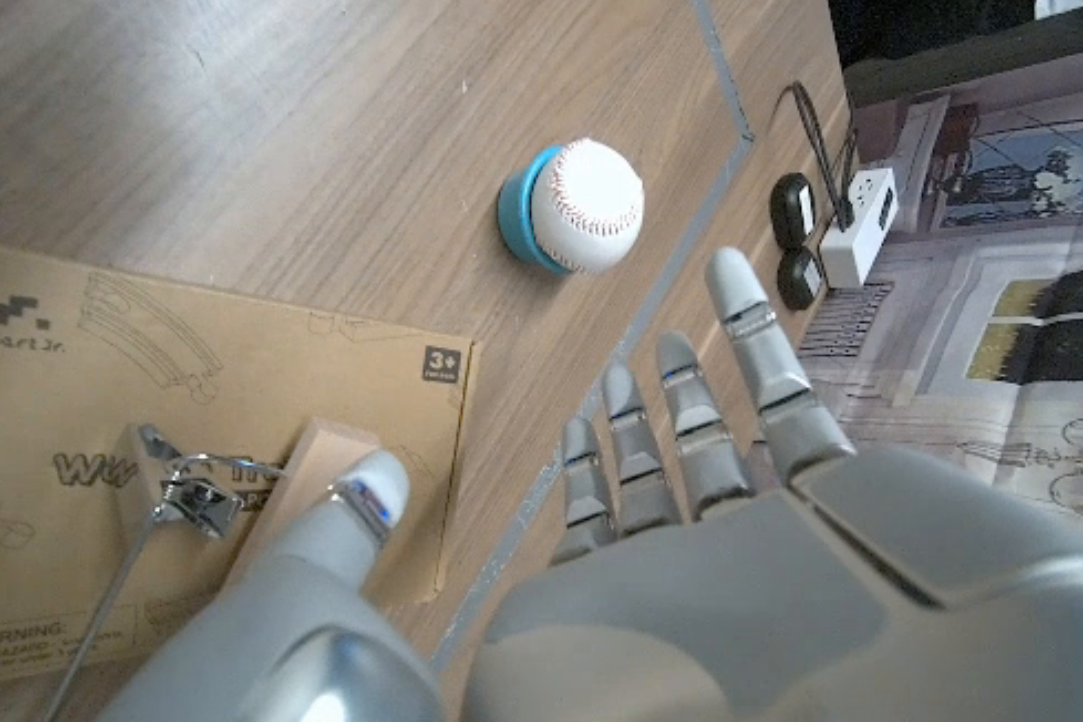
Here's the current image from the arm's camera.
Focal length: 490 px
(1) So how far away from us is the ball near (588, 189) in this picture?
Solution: 28.0 centimetres
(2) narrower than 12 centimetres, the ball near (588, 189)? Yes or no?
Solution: yes
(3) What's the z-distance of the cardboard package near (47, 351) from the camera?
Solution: 16.4 centimetres
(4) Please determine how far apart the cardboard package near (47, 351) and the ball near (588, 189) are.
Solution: 23.6 centimetres
